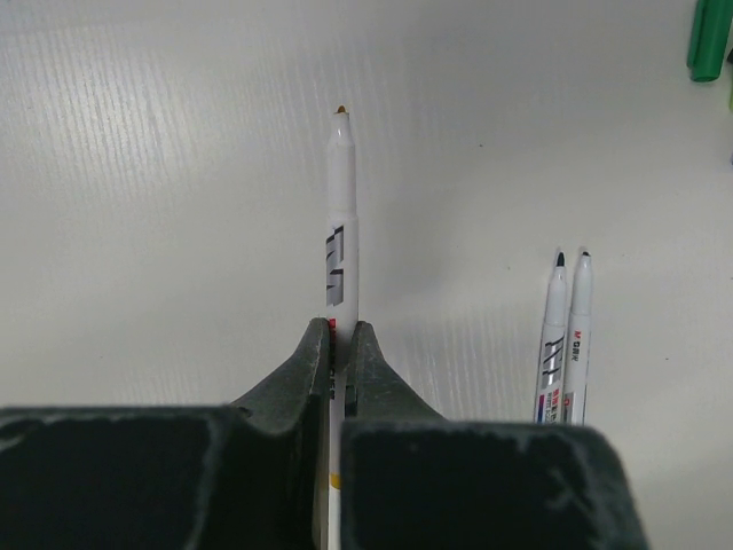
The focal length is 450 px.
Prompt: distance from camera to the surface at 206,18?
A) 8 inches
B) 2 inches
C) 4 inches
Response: A) 8 inches

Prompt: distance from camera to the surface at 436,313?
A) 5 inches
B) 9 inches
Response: B) 9 inches

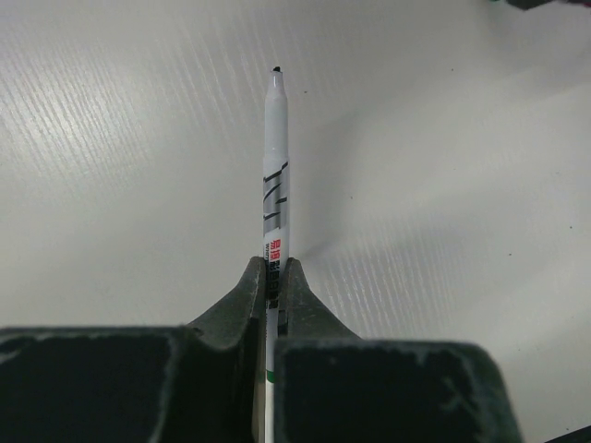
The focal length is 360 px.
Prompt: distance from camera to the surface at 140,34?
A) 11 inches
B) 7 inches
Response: B) 7 inches

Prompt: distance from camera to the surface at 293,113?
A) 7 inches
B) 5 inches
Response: A) 7 inches

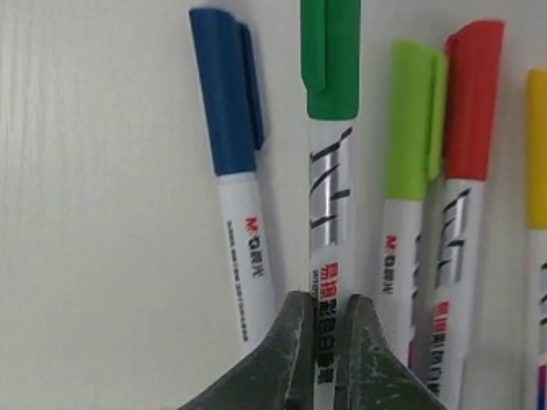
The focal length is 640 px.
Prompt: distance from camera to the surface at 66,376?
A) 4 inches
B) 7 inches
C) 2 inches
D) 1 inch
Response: B) 7 inches

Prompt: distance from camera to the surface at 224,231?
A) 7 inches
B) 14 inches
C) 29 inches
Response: A) 7 inches

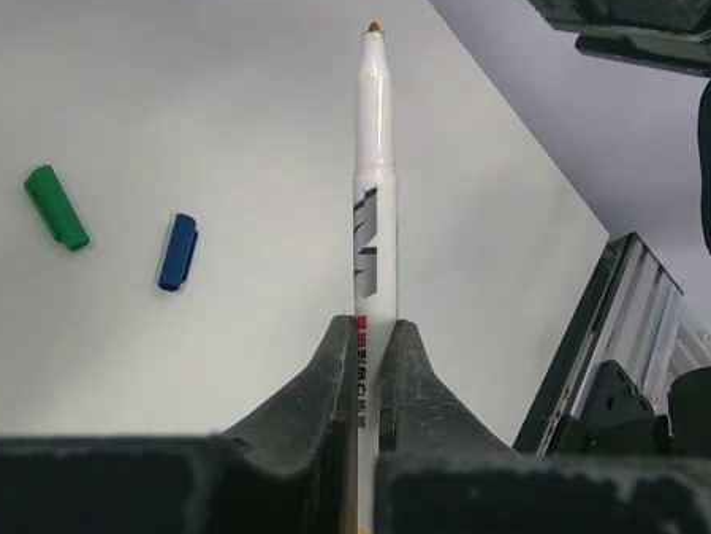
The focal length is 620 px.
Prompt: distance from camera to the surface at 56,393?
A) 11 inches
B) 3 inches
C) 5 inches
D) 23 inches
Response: A) 11 inches

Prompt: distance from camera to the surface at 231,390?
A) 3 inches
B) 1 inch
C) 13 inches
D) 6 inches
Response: C) 13 inches

